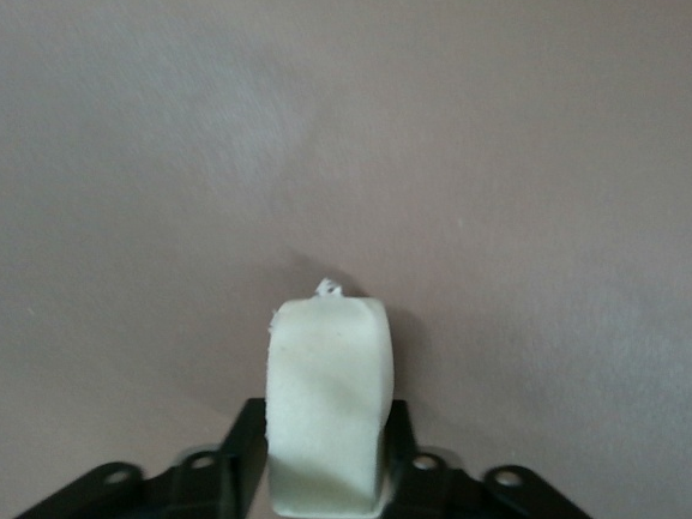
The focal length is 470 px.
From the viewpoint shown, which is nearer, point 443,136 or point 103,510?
point 103,510

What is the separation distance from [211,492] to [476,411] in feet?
0.33

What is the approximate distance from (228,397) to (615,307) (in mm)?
144

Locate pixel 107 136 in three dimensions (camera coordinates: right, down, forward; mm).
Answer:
(-89, -46, 174)

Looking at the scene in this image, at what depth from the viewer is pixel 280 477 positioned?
0.13m

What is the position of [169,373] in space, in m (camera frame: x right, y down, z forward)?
(-0.067, 0.044, 0.177)

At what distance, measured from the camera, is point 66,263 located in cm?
17.9

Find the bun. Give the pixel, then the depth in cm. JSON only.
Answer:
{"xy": [329, 408], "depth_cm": 13.2}

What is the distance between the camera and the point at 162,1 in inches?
6.63

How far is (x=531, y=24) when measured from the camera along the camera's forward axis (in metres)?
0.16

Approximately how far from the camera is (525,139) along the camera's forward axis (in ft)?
0.52

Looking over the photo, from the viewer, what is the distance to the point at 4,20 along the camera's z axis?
6.90 inches

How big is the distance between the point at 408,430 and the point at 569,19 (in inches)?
5.67

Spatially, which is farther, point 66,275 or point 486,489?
point 66,275

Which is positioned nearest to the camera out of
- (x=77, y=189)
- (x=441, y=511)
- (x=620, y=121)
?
(x=441, y=511)

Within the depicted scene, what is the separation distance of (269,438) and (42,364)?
0.358ft

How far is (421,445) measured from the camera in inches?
6.64

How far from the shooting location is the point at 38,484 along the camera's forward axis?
187 millimetres
